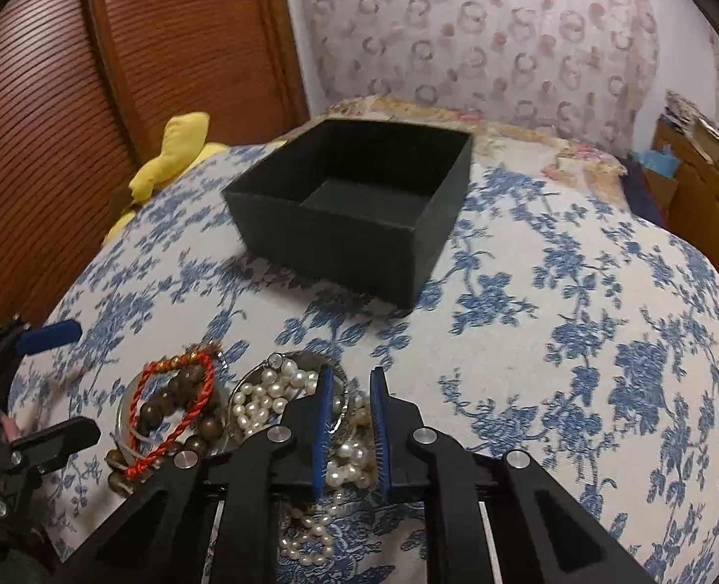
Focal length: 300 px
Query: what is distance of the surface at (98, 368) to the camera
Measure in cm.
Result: 16.2
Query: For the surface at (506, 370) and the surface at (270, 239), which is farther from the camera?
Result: surface at (270, 239)
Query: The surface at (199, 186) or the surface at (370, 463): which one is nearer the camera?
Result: surface at (370, 463)
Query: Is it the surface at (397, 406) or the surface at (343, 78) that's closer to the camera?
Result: surface at (397, 406)
